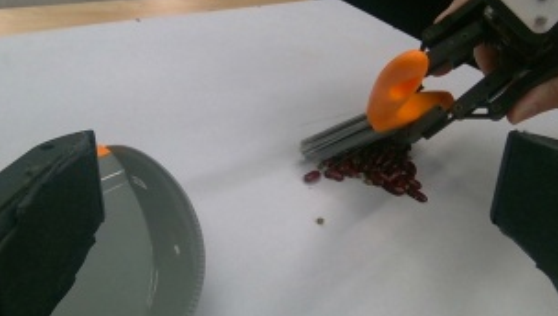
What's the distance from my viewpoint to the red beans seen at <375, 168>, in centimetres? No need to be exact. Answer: Approximately 32 centimetres.
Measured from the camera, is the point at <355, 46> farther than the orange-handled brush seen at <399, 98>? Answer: Yes
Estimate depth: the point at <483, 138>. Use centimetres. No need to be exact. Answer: Close to 43 centimetres.
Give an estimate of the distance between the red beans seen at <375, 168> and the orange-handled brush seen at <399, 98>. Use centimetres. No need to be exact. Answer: 8 centimetres
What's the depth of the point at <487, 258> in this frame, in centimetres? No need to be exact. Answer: About 28 centimetres from the camera.
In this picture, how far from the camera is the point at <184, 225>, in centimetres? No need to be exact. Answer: Looks like 20 centimetres.
